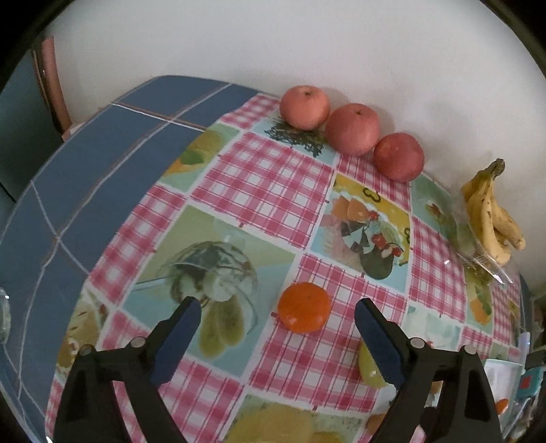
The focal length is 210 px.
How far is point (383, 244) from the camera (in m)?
0.206
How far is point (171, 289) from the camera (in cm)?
15.2
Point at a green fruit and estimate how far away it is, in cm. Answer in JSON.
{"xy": [370, 370], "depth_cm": 12.5}
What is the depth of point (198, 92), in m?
0.287
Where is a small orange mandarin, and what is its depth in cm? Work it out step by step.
Location: (304, 307)
Edge pixels: (294, 333), (314, 283)
Size in the image = √((314 - 294)² + (333 - 283)²) = 54 px
Real size ≈ 3.9 cm
Depth = focal length · real size / size in the image = 210 · 3.9 / 54 = 15.2 cm
